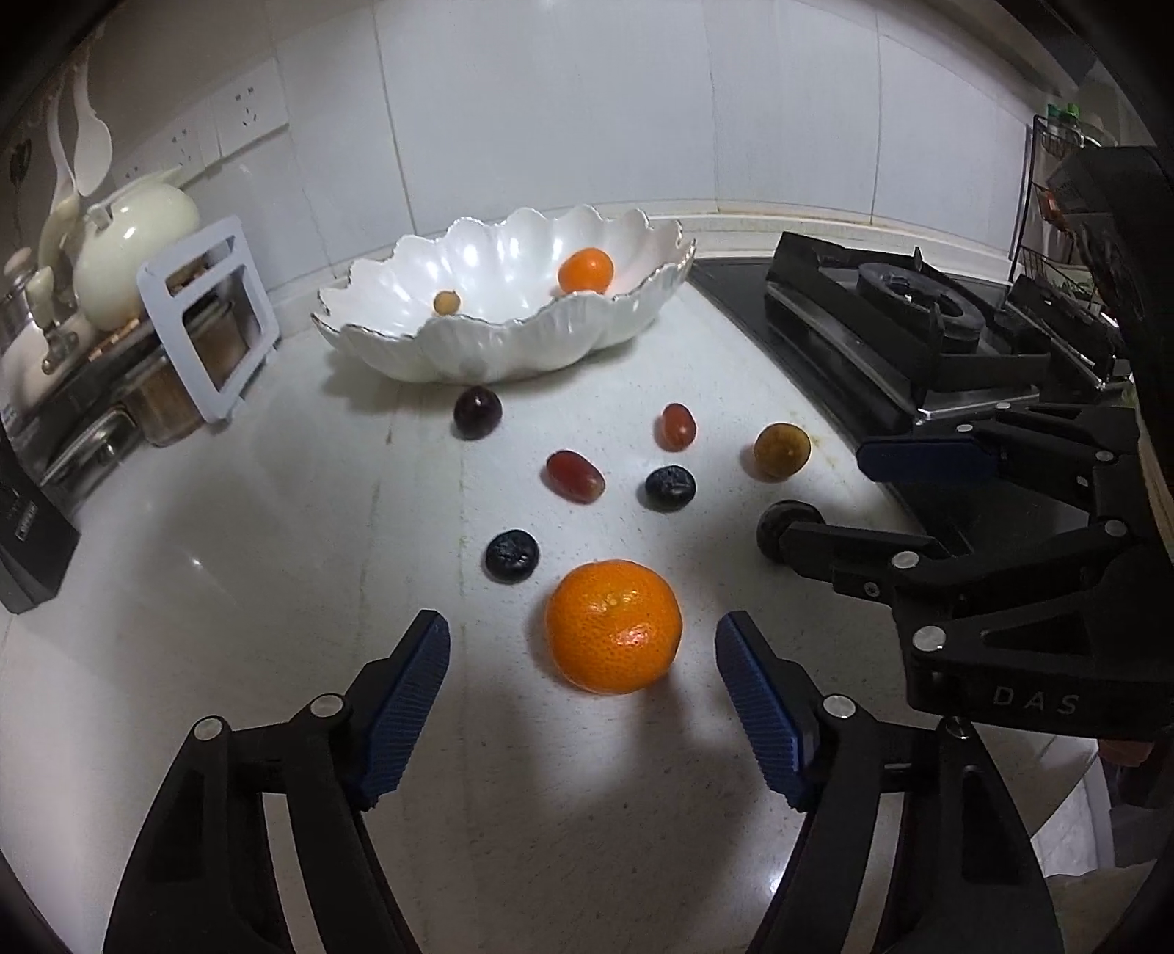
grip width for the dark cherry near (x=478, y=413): 27 mm
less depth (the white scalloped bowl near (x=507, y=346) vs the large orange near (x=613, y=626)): The large orange
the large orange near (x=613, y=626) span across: 44 mm
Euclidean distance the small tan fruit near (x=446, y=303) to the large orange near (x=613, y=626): 320 mm
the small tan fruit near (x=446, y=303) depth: 344 mm
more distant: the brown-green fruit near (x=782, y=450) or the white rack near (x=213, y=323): The white rack
